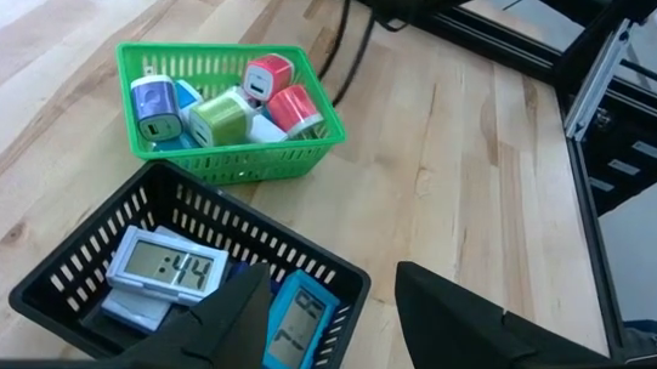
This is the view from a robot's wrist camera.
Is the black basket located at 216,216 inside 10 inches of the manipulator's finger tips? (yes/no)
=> Yes
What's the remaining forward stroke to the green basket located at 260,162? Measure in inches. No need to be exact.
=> 7 inches in the pointing direction.
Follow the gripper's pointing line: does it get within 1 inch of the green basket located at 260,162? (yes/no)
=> No
